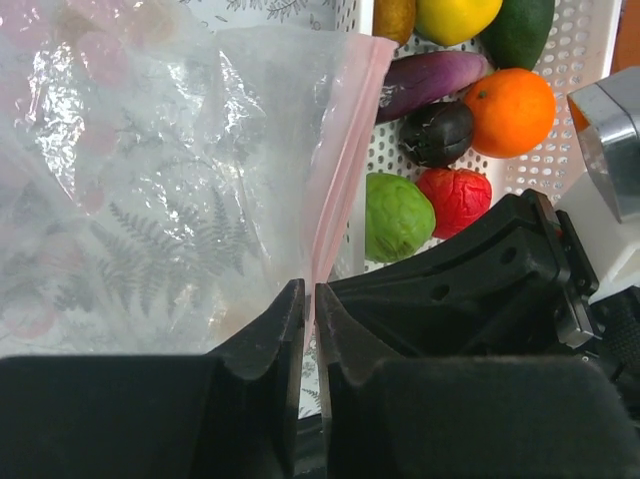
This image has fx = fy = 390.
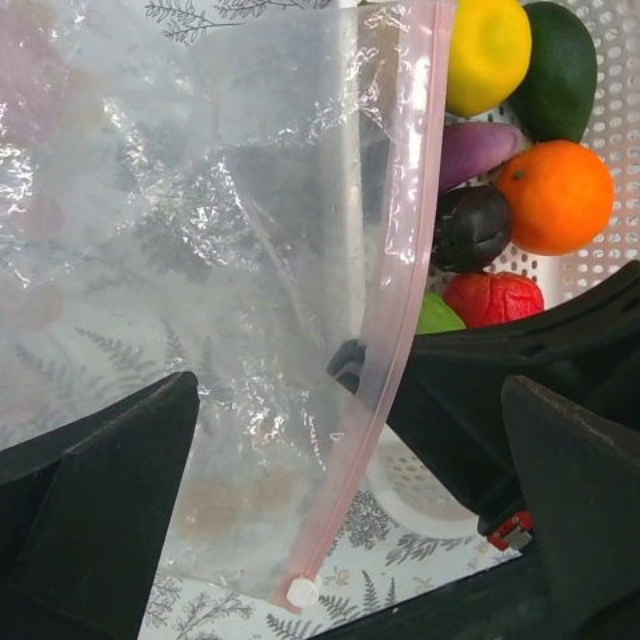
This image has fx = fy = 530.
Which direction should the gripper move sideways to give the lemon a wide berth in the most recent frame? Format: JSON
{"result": "left"}
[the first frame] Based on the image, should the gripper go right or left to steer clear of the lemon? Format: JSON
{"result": "left"}
